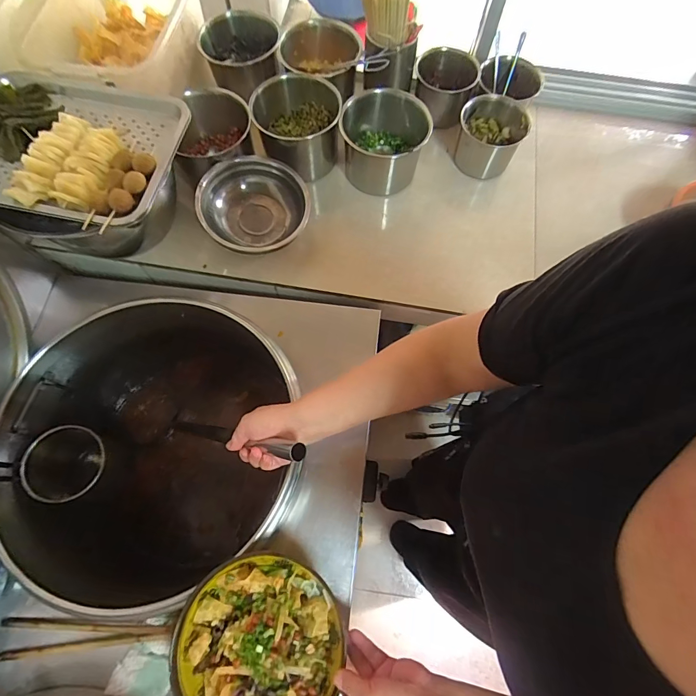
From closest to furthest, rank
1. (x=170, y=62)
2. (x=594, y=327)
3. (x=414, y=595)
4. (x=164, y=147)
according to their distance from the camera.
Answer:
(x=594, y=327) < (x=164, y=147) < (x=170, y=62) < (x=414, y=595)

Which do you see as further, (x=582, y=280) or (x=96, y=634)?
(x=96, y=634)

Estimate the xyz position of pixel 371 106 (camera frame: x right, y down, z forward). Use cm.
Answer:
(4.8, -50.4, 80.9)

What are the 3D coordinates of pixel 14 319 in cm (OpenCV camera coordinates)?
(-53.8, -4.7, 62.5)

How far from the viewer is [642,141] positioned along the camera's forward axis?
934 millimetres

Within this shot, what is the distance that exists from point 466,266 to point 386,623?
1.133 meters

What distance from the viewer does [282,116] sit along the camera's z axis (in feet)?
2.716

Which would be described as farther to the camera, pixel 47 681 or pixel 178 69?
pixel 178 69

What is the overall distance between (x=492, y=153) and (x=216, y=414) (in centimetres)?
82.6

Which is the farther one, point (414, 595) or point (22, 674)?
point (414, 595)

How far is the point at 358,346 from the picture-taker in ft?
2.390

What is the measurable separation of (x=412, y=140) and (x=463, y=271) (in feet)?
1.243

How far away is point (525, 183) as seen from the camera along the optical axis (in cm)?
86.7

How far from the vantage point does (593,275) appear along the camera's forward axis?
0.247 m

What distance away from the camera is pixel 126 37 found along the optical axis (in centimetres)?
79.7

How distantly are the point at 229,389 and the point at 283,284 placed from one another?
313 mm

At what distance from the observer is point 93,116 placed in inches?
25.41

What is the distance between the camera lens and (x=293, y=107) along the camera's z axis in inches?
32.64

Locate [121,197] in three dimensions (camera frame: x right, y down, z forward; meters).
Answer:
(-0.330, -0.219, 0.565)

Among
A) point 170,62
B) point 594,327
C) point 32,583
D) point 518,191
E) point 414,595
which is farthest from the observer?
point 414,595

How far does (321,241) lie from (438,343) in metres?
0.455

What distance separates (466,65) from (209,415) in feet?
3.318

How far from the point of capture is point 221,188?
71.0 centimetres
